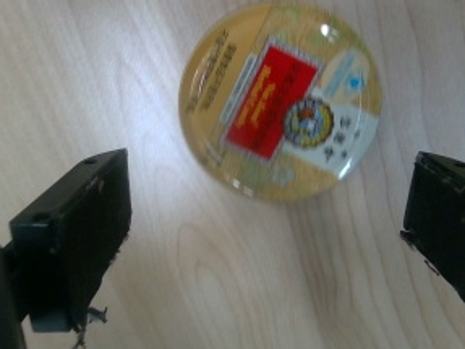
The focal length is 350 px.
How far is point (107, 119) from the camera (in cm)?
15.0
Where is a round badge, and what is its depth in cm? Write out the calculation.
Location: (281, 99)
Opposite edges: (180, 101), (379, 101)
Size in the image = 379 − 180 = 199 px
True size ≈ 6.8 cm
Distance from the camera = focal length × true size / size in the image = 350 × 6.8 / 199 = 12.0 cm
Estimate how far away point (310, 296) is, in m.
0.17
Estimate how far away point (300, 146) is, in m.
0.12
